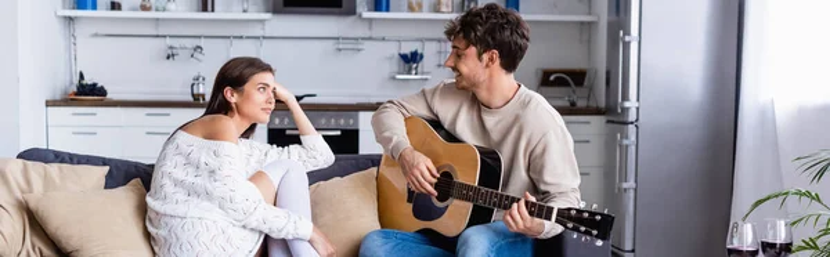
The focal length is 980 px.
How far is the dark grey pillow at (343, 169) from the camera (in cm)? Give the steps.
Edges: (307, 174), (381, 155)
Actual size ≈ 26.6 cm
Apparent size = √((381 - 307)² + (174 - 155)²) = 76 px
Distance = focal length × actual size / apparent size = 980 × 26.6 / 76 = 343.0 cm
